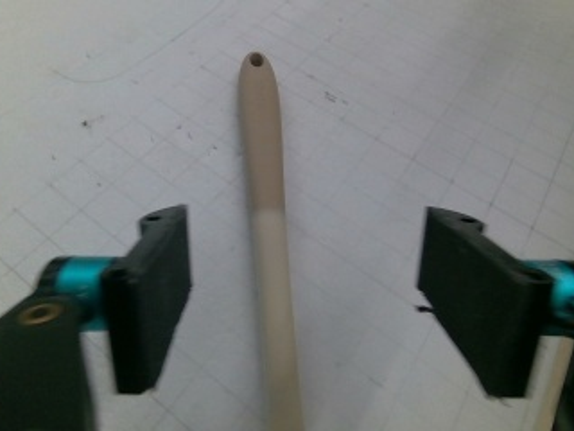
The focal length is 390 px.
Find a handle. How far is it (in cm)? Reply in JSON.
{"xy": [260, 135], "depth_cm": 21.1}
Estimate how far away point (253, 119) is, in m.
0.217
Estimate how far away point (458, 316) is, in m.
0.088
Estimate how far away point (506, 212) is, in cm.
21.1
